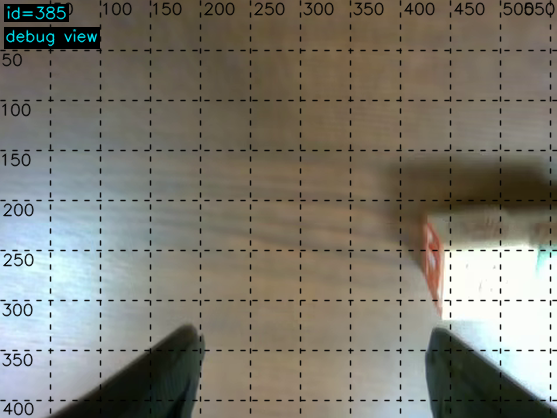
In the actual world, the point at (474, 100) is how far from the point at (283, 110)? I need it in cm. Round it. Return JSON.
{"value_cm": 7}
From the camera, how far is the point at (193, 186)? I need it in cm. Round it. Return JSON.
{"value_cm": 16}
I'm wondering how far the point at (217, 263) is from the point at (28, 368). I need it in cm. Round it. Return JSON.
{"value_cm": 13}
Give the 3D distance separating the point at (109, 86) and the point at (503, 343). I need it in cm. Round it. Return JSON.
{"value_cm": 21}
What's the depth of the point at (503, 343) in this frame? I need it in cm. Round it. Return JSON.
{"value_cm": 17}
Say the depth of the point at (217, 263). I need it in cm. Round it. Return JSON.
{"value_cm": 17}
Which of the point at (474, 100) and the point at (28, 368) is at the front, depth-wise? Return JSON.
{"value": "point at (474, 100)"}
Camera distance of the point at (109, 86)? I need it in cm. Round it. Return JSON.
{"value_cm": 15}
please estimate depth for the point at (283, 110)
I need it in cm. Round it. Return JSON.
{"value_cm": 14}
